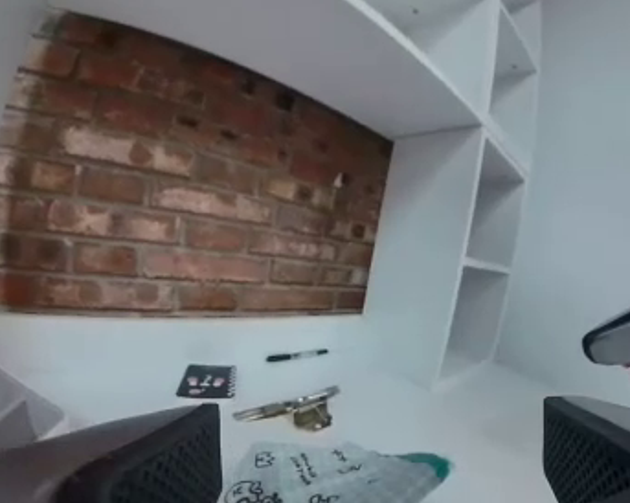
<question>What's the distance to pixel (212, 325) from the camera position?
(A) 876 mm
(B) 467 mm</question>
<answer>B</answer>
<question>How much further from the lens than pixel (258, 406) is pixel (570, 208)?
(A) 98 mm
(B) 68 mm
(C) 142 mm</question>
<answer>C</answer>
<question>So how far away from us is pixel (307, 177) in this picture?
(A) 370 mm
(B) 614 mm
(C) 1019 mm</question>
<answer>B</answer>
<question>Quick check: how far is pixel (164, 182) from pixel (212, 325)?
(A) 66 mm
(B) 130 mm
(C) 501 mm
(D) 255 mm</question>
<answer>D</answer>
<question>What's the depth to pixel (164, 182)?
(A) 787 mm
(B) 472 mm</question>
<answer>B</answer>
